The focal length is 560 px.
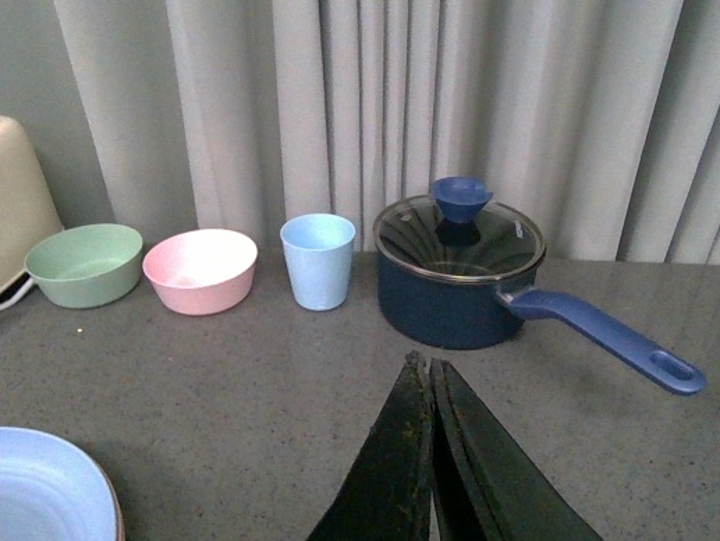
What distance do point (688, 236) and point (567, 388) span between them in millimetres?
310

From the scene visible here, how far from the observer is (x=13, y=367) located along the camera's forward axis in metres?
0.51

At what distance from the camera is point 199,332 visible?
0.55 meters

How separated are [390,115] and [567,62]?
0.637 ft

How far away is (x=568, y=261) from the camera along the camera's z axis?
2.234 feet

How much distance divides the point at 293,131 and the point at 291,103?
31 millimetres

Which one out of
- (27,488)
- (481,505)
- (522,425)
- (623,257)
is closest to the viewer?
(481,505)

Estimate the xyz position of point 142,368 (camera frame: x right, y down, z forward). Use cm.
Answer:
(-19.7, 8.9, 50.8)

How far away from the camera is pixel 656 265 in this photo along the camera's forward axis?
668mm

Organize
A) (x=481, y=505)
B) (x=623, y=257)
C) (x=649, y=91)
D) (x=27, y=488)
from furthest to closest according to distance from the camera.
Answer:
1. (x=623, y=257)
2. (x=649, y=91)
3. (x=27, y=488)
4. (x=481, y=505)

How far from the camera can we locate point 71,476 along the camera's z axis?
0.38 metres

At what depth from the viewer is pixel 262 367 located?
20.09 inches

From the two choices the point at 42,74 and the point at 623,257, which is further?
the point at 623,257

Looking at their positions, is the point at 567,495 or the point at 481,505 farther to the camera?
the point at 567,495

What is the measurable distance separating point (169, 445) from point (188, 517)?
0.07 m

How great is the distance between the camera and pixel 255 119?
62.4 cm

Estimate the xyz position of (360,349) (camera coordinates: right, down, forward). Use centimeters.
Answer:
(0.0, 7.5, 53.2)

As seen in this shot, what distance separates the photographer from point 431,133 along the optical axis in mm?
594

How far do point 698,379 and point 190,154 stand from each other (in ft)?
1.75

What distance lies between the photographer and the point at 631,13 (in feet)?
1.72

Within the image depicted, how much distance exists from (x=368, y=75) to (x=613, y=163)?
0.29 m

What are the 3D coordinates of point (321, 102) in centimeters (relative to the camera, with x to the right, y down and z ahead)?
(-4.1, -17.5, 57.4)

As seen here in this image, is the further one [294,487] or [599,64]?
[599,64]
